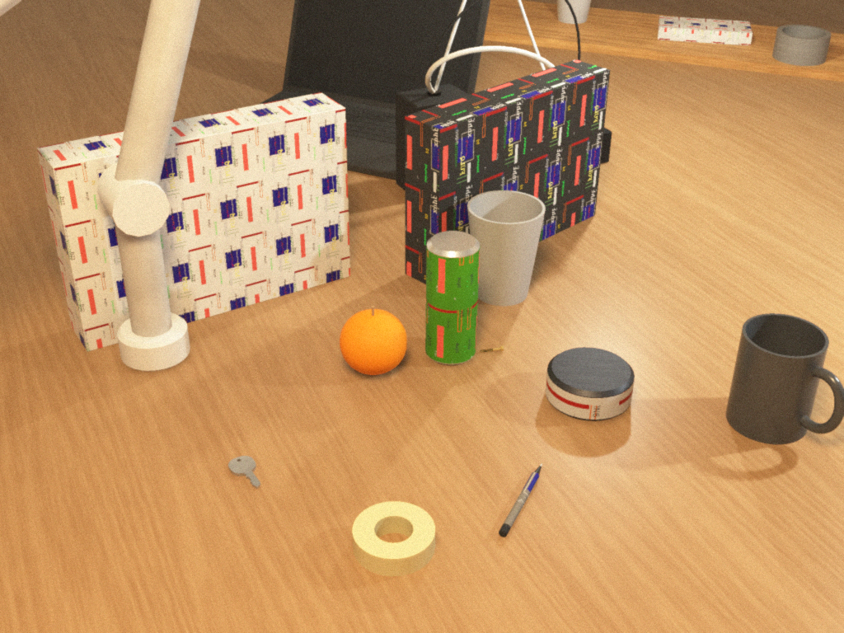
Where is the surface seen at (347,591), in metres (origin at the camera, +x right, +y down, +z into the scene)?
(-0.059, 0.216, 0.827)

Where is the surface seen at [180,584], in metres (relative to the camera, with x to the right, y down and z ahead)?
(-0.190, 0.212, 0.832)

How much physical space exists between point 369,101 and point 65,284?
74.1 cm

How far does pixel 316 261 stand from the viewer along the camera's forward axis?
4.004ft

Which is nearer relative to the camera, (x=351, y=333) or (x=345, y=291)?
(x=351, y=333)

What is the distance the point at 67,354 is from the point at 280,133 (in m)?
0.323

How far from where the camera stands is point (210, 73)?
188.4cm

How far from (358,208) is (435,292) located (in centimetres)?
39.6

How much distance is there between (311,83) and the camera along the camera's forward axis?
1.756m

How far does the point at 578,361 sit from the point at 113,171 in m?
0.488

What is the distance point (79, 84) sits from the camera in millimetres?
1829

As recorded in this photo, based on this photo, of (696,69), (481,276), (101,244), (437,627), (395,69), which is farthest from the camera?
(696,69)

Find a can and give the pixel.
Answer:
(452,297)

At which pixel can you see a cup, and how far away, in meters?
(505, 243), 1.148 meters

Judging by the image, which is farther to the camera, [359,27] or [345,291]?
[359,27]

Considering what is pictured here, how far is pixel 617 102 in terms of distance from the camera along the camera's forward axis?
177.5 centimetres

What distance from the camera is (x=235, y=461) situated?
95.6cm

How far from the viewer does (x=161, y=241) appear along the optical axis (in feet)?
3.614

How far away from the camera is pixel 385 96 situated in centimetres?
170.6
